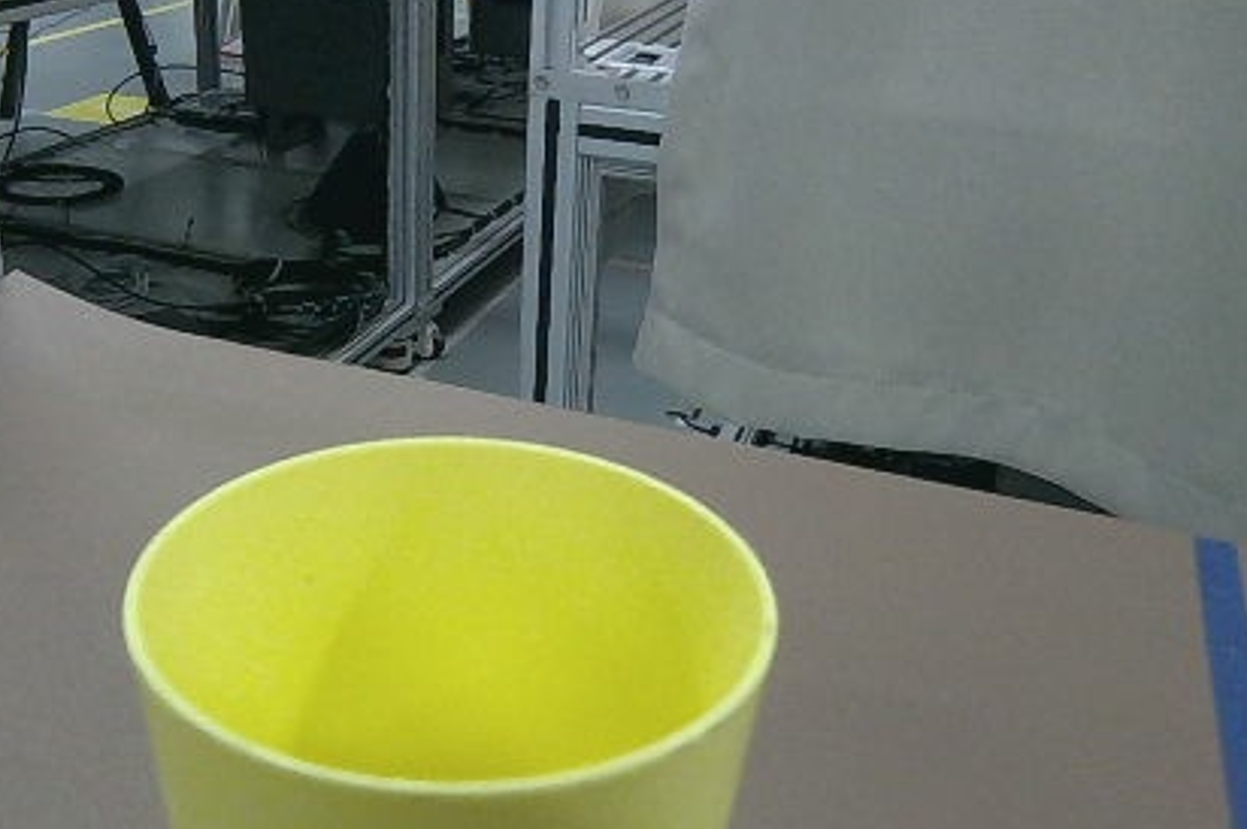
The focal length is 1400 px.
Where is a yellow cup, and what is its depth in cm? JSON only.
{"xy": [452, 676], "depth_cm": 20.9}
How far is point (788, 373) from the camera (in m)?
0.98
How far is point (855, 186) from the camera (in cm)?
92.7
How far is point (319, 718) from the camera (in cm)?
20.4
